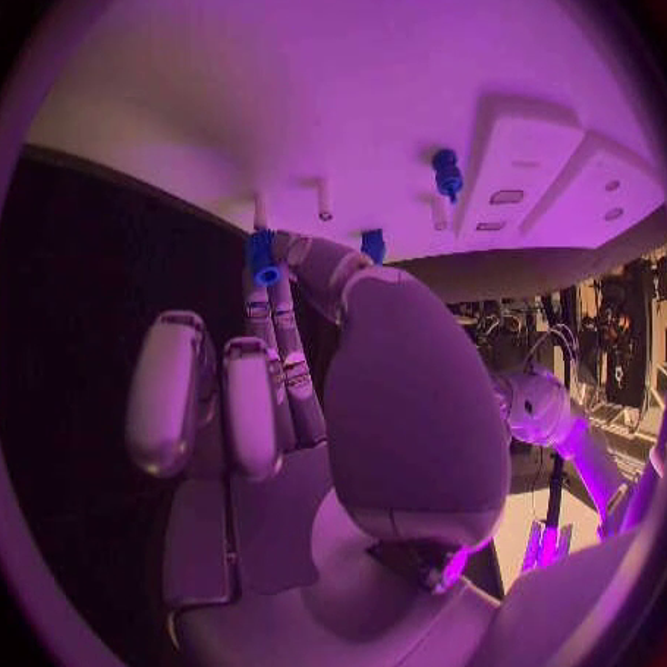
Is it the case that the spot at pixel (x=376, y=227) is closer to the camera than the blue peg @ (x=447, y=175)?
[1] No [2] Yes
1
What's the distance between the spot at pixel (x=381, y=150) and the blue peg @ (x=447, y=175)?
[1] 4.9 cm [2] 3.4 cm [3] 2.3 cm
2
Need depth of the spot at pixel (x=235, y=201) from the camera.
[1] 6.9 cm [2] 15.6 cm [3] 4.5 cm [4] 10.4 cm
4
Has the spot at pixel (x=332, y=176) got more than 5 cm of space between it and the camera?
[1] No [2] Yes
2
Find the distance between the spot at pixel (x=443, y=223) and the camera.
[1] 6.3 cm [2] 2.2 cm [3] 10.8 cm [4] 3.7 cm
3
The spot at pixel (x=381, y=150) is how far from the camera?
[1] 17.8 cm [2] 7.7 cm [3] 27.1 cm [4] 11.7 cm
2
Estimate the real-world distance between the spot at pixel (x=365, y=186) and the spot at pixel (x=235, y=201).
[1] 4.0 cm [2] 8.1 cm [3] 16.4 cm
2
